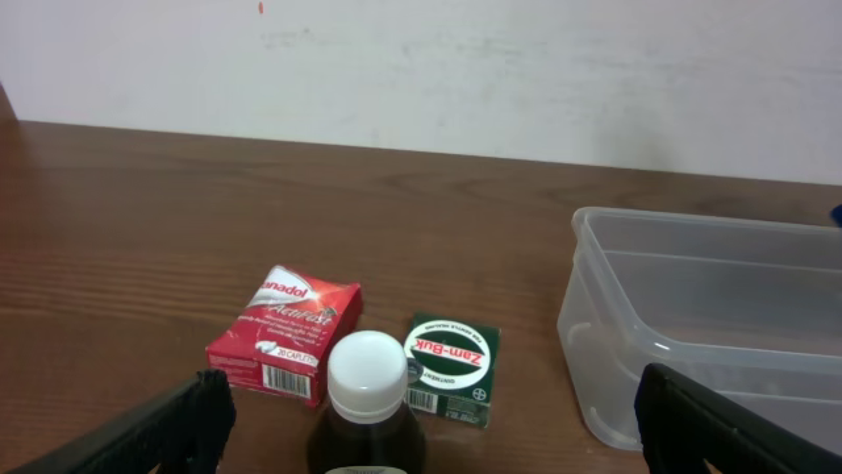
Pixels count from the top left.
The estimated depth of the dark bottle at x=366, y=439 from the camera is 16.4cm.
Relative to the jaws, the side-to-side position of the white cap at x=366, y=364 is 2.1cm left.
For the jaws to point directly at the dark bottle at x=366, y=439, the camera frame direction is down.
The forward offset of the green Zam-Buk box at x=451, y=346 from the gripper's fingertips along the approach axis is 14.9cm.
Ignoring sideways offset, the red box at x=270, y=353 is ahead of the fingertips along the tool axis by 12.6cm.
Looking down the gripper's axis, the fingertips are behind the white cap at x=366, y=364 by 5.1cm.
